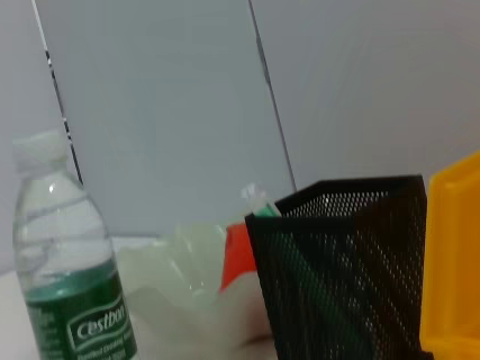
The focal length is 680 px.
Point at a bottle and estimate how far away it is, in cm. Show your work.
Pixel: (72, 276)
Endpoints: (16, 263), (110, 240)
Apparent size = sqrt((110 - 16)**2 + (263 - 240)**2) = 97 px
Physical size ~ 5.7 cm
Distance from the camera = focal length * physical size / apparent size = 680 * 5.7 / 97 = 40.0 cm
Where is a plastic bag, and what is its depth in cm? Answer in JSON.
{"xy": [173, 286], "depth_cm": 57.8}
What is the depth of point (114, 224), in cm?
93.6
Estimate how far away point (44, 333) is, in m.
0.411
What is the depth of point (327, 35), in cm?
61.7
